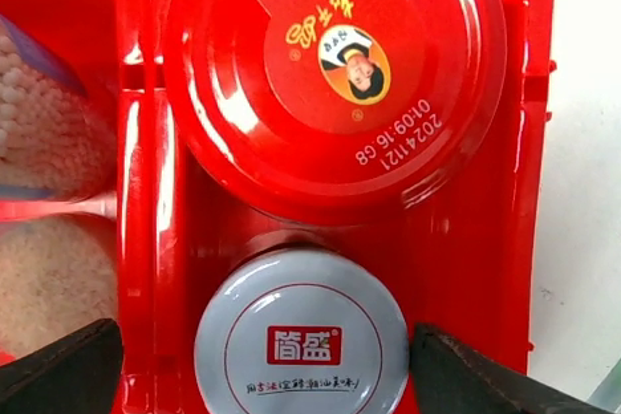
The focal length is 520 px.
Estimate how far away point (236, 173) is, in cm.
10.0
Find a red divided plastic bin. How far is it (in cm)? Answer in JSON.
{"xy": [93, 9], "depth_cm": 16.4}
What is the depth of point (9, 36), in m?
0.138
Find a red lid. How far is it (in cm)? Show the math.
Location: (335, 77)
Endpoints: (167, 87), (500, 87)
Apparent size = 500 − 167 = 333 px
Physical size ≈ 6.4 cm
Depth = focal length × physical size ÷ apparent size = 520 × 6.4 ÷ 333 = 10.0 cm
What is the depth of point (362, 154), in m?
0.098
